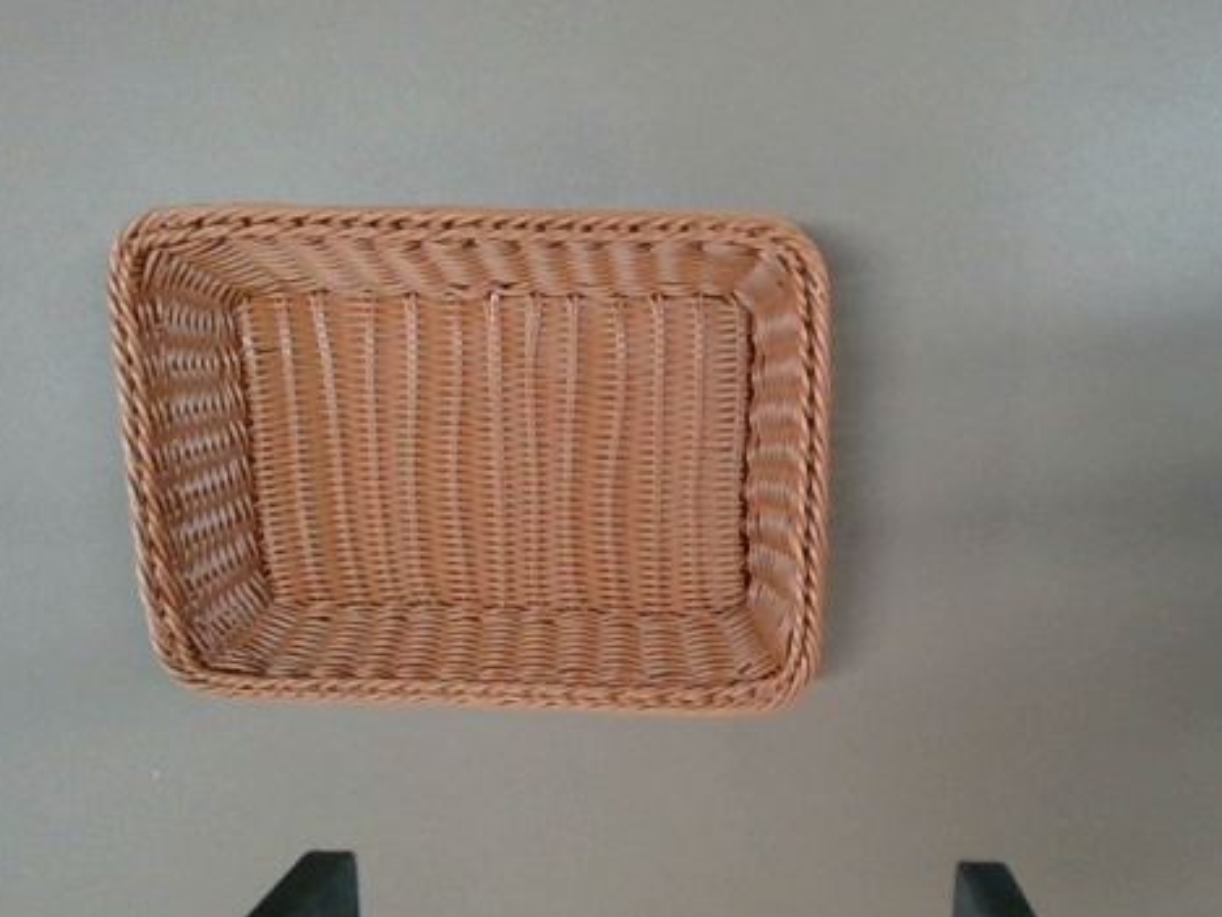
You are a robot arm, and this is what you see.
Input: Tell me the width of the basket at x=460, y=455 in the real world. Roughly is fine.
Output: It measures about 25 cm.
